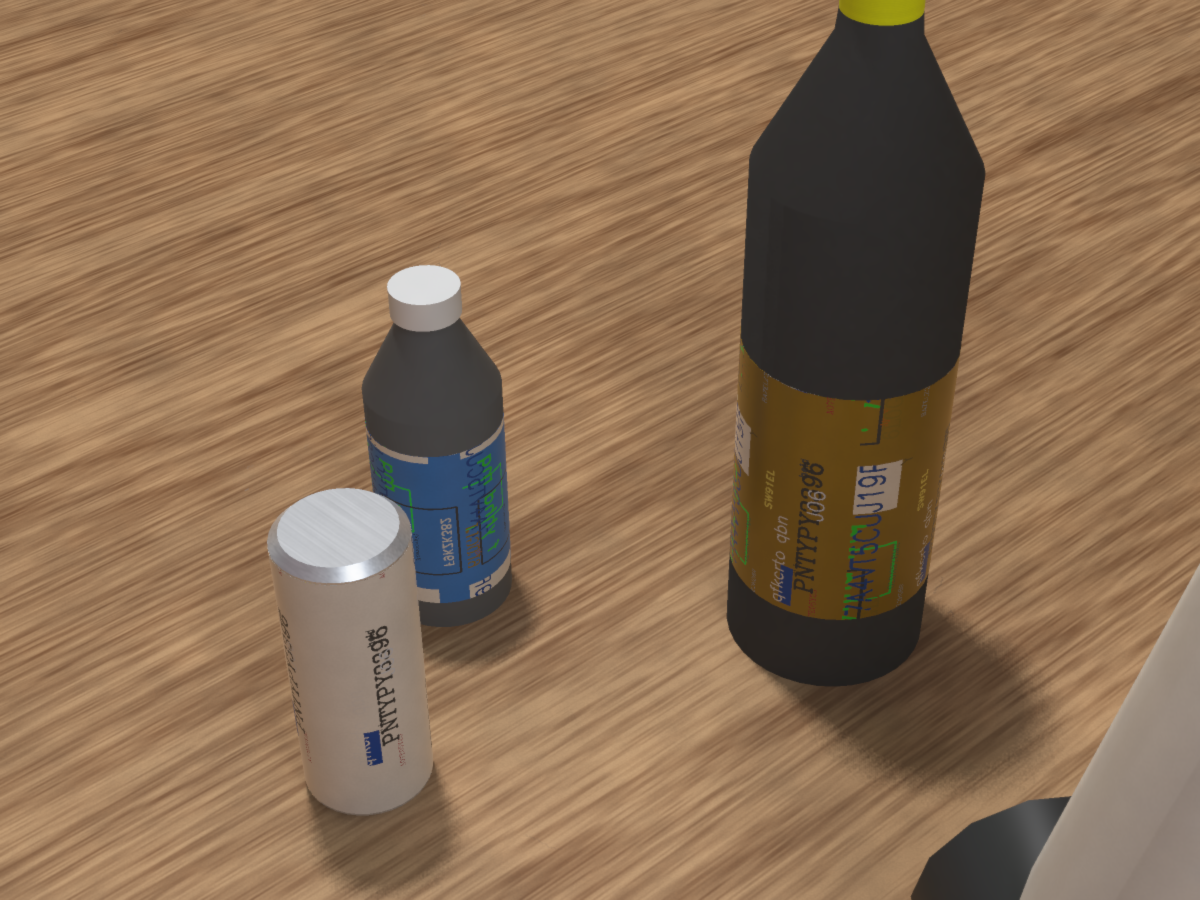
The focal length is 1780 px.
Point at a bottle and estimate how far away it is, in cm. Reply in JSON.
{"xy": [849, 351], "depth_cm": 66.8}
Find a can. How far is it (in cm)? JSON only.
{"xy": [353, 648], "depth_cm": 66.0}
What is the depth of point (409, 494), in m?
0.763
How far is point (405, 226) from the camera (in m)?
1.085
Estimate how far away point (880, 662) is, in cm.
77.5
